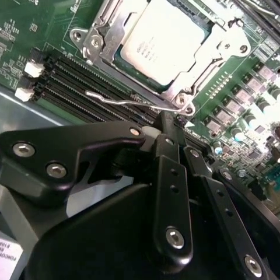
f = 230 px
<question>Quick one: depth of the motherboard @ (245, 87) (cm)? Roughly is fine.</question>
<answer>16cm</answer>
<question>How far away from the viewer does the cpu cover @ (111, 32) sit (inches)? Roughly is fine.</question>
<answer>6in</answer>
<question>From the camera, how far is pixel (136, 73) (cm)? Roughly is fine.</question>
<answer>16cm</answer>
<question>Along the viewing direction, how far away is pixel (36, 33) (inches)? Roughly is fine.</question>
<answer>6in</answer>
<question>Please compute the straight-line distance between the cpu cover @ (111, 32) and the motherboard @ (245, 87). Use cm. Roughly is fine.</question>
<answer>10cm</answer>
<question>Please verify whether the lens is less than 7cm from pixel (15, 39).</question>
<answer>no</answer>
